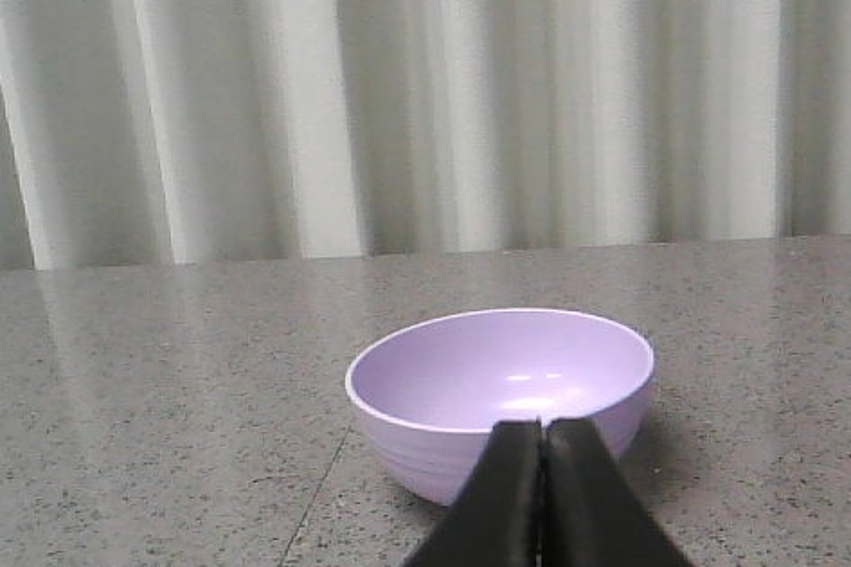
How far is the lavender bowl at x=429, y=387 from where the picture was taken? Reply in plain English.
It's 16.8 inches away.
